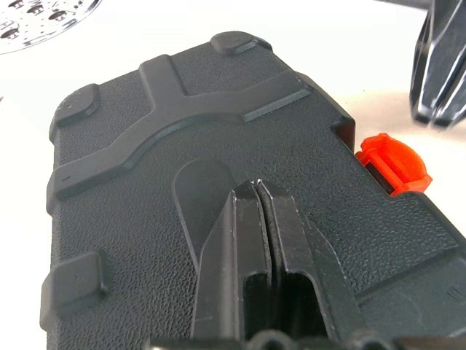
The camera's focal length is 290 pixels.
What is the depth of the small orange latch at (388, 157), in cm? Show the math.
Real size ≈ 2.8 cm
Edge pixels: (369, 137), (422, 192)
Apparent size = sqrt((422 - 369)^2 + (192 - 137)^2) = 76 px
Distance = focal length * real size / apparent size = 290 * 2.8 / 76 = 10.7 cm
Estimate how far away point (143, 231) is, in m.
0.109
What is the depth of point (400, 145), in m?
0.108
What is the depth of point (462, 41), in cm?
9.8
